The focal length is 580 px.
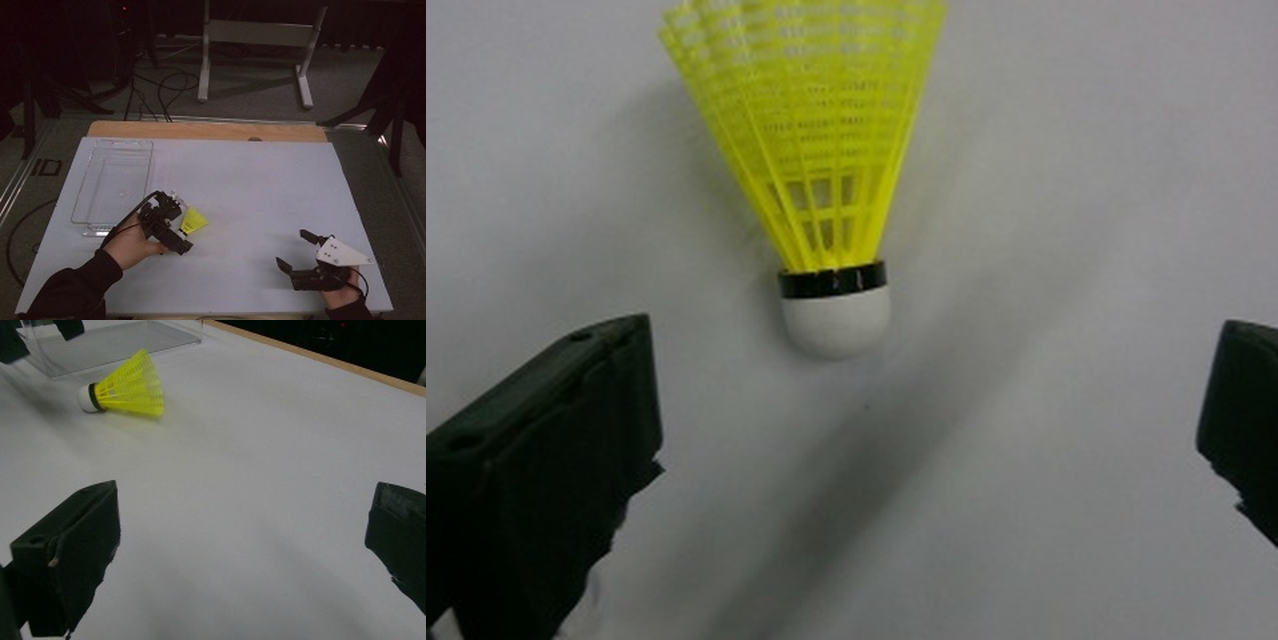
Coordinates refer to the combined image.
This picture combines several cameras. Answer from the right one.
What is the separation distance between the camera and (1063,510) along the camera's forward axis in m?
0.158

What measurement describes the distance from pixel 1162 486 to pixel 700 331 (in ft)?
0.445

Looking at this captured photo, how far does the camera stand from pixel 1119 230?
0.165 meters

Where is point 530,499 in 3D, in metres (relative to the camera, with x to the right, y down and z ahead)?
(-0.035, 0.020, 0.064)

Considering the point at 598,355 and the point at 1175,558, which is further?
the point at 1175,558

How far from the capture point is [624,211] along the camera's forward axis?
6.04 inches

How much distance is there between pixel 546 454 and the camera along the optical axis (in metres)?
0.067

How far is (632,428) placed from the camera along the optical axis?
8.5cm

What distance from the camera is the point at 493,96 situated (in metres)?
0.153

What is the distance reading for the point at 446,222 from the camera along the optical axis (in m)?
0.150

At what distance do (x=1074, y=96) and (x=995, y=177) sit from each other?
0.035 meters

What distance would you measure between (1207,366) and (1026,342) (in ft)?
0.183

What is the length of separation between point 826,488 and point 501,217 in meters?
0.109

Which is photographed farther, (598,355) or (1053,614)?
(1053,614)

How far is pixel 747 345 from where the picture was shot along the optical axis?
6.05 inches

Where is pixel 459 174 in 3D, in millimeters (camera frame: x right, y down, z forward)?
(-100, -37, 151)
